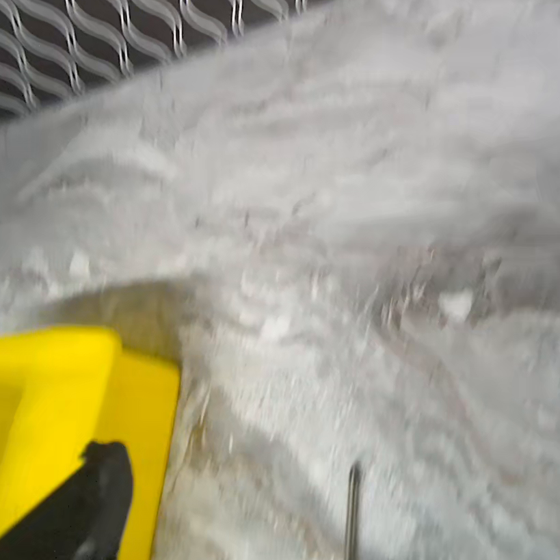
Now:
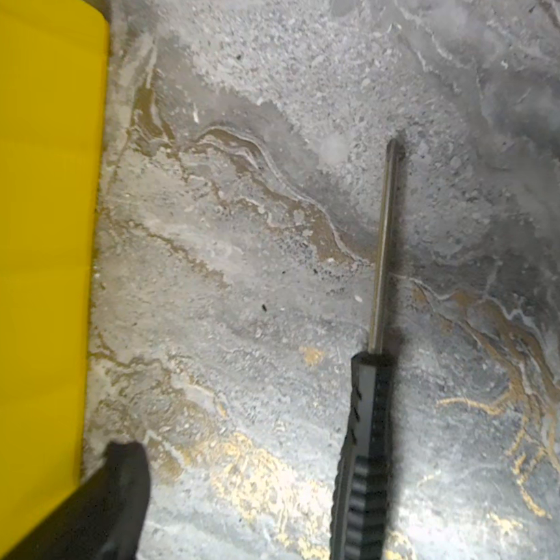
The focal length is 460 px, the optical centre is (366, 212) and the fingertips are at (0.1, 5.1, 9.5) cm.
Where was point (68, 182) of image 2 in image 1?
[143, 496]
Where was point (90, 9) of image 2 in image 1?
[170, 368]
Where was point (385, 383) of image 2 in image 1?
out of view
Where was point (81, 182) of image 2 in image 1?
[150, 495]
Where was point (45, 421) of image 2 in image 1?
out of view
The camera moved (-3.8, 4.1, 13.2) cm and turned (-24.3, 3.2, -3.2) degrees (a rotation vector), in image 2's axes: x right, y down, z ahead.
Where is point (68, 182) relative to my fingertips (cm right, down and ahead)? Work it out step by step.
In image 1: (143, 496)
Lens distortion: small, but non-square pixels can throw off triangulation
Depth by eye ≈ 19.6 cm
Right of the camera = (x − centre x) × depth ÷ focal length = (68 − 366) × 19.6 ÷ 460 = -12.7 cm
Down from the camera = (y − centre y) × depth ÷ focal length = (182 − 212) × 19.6 ÷ 460 = -1.3 cm
From the fingertips = (right, down, depth) − fingertips = (-12.7, -1.3, 19.6) − (0.1, 5.1, 9.5) = (-12.8, -6.4, 10.1) cm
Would closing now pinch that exact spot? no
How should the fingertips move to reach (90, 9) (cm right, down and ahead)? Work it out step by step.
In image 1: (170, 368)
Lens distortion: small, but non-square pixels can throw off triangulation
Depth by eye ≈ 20.6 cm
Right of the camera ≈ -12.4 cm
Down from the camera ≈ -8.5 cm
From the fingertips = (right, down, depth) − fingertips = (-12.4, -8.5, 20.6) − (0.1, 5.1, 9.5) = (-12.5, -13.6, 11.1) cm
Would closing now pinch that exact spot? no
